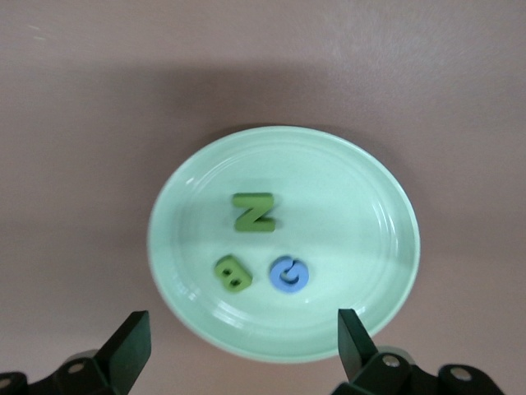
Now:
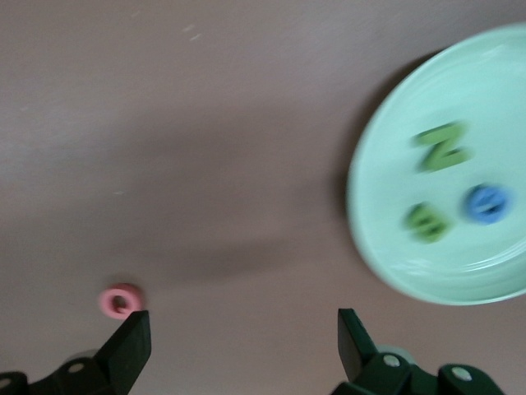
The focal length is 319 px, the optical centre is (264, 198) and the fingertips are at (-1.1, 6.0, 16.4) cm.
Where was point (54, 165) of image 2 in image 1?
out of view
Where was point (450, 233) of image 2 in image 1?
[250, 290]
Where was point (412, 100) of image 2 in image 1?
[229, 161]
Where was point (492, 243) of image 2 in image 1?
[288, 310]
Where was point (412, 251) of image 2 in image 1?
[213, 295]
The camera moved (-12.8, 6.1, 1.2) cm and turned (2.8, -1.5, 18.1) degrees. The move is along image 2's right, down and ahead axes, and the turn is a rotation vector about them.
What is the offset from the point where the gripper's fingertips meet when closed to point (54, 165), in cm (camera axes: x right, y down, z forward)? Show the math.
Match in image 1: out of view, so can't triangulate
Depth by eye ≈ 24.1 cm
Right of the camera ≈ -16.1 cm
Down from the camera ≈ -2.5 cm
From the fingertips = (right, down, depth) − fingertips = (-16.1, -2.5, 24.1) − (-1.1, 6.0, 16.4) = (-15.0, -8.5, 7.7) cm
Would the fingertips close on that exact spot? no
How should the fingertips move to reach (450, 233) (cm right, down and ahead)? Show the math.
Match in image 1: (250, 290)
Lens distortion: small
Corrected for the turn = (250, 290) rotated by (-2.8, 1.5, -18.1) degrees = (290, 305)
Shift in x = 290 − 450 = -160 px
Pixels from centre = 290 − 264 = 26 px
Depth = (focal length × move right − pixels from centre × move ahead) / shift = (319 × (-12.8) − 26 × 1.2) / (-160) = (-4083.2 − 31.2) / (-160) = -4114.4 / (-160) = 25.7 cm
Right of the camera = (x − centre x) × depth / focal length = (450 − 264) × 25.7 / 319 = 15.0 cm
Down from the camera = (y − centre y) × depth / focal length = (233 − 198) × 25.7 / 319 = 2.8 cm
From the fingertips = (right, down, depth) − fingertips = (15.0, 2.8, 25.7) − (-1.1, 6.0, 16.4) = (16.1, -3.2, 9.3) cm
Would the fingertips close on that exact spot? no
